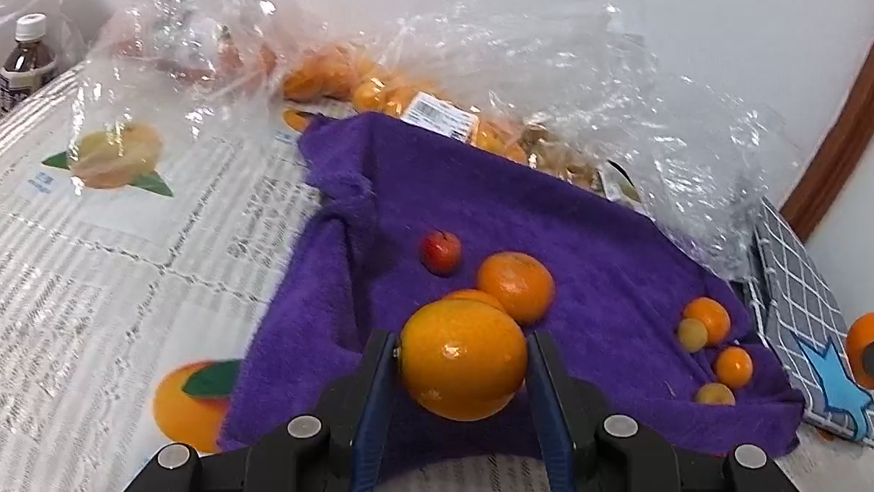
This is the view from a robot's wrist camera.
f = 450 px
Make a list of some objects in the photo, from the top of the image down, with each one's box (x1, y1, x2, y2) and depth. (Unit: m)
1. purple towel: [221, 114, 803, 476]; 0.316 m
2. red fruit: [419, 230, 462, 276]; 0.236 m

